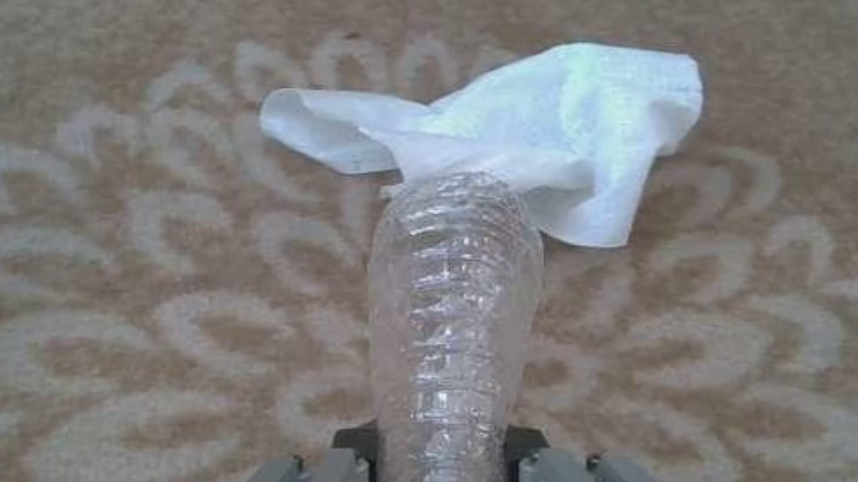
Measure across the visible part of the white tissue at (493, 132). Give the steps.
Physical size ≈ 17.1 cm
Edge pixels: (264, 104), (665, 154)
Size in pixels = √((665 − 264)² + (154 − 104)²) = 404 px
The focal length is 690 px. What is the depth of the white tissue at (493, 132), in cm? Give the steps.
Distance = focal length × physical size ÷ size in pixels = 690 × 17.1 ÷ 404 = 29.2 cm
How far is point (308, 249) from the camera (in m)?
0.288
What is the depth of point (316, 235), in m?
0.293
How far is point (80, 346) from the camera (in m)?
0.250
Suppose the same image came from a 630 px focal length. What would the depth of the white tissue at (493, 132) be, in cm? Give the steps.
Distance = focal length × physical size ÷ size in pixels = 630 × 17.1 ÷ 404 = 26.7 cm
